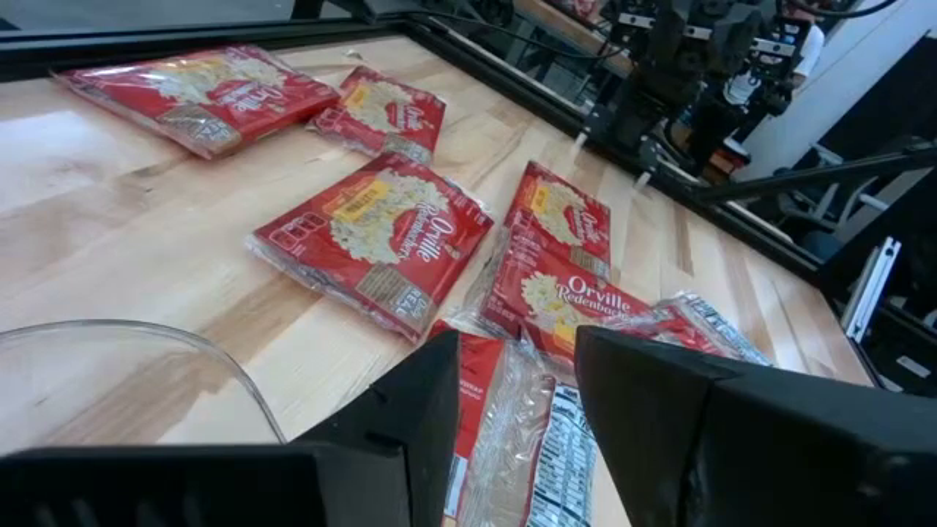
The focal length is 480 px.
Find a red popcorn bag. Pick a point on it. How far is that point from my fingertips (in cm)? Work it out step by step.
Where the fingertips would meet: pixel (516, 351), depth ≈ 11.0 cm
Red popcorn bag: pixel (385, 119), depth ≈ 44.6 cm
Ahead = object depth - fingertip depth = 44.6 - 11.0 = 33.6 cm
Right of the fingertips ≈ -9.2 cm
Down from the fingertips ≈ -16.0 cm
Straight-line distance = sqrt(ahead^2 + right^2 + down^2) = sqrt(33.6^2 + (-9.2)^2 + (-16.0)^2) = 38.3 cm
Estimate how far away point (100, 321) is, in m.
0.195
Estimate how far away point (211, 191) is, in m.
0.285
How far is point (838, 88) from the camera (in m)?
4.000
